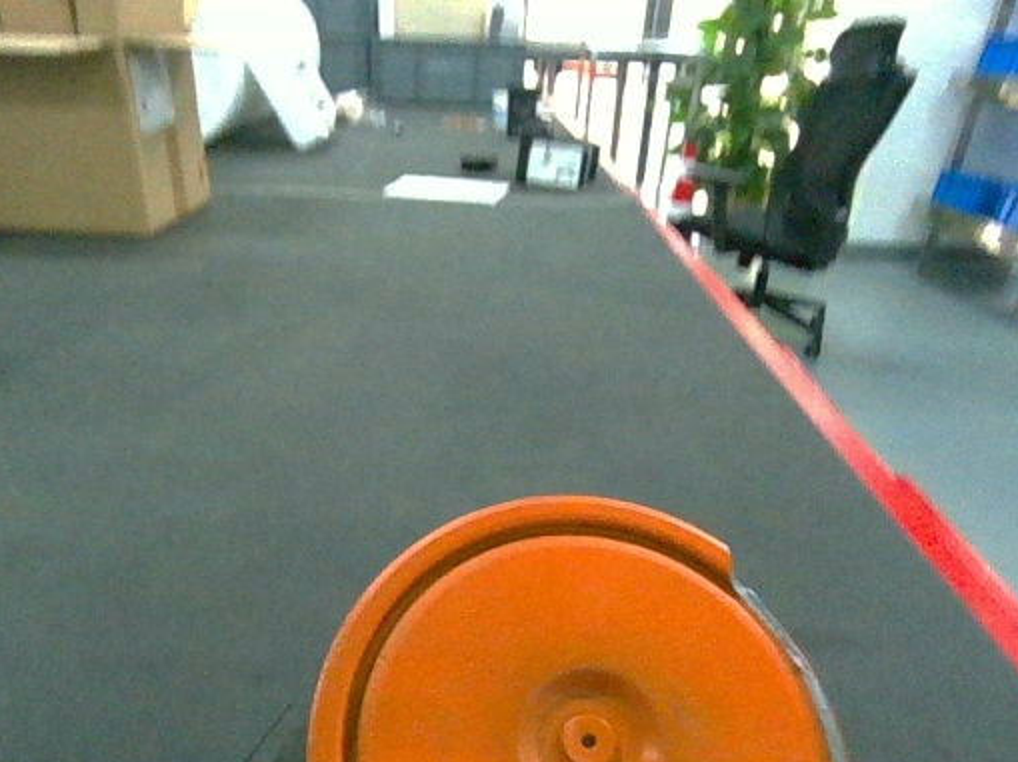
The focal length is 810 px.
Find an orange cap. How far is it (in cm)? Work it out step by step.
Position in the image: (577, 759)
Opposite edges: (310, 729), (832, 729)
Size in the image = 832 − 310 = 522 px
Real size ≈ 4.5 cm
Depth = focal length × real size / size in the image = 810 × 4.5 / 522 = 7.0 cm
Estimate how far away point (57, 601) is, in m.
0.456
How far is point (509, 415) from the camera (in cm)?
68.9
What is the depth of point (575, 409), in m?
0.702
